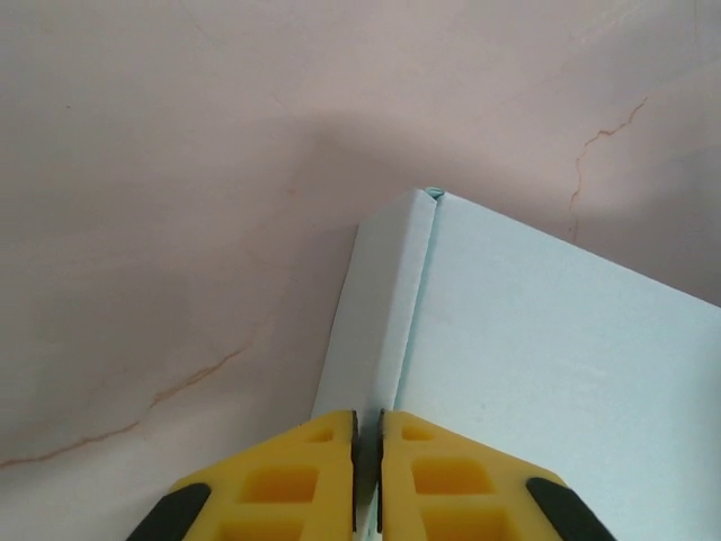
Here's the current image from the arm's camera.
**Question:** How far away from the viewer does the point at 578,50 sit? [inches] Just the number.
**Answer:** 7.9

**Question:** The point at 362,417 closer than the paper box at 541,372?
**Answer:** Yes

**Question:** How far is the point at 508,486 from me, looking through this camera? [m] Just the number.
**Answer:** 0.062

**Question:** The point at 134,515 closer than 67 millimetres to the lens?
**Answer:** No

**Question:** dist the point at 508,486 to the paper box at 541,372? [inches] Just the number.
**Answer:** 2.2

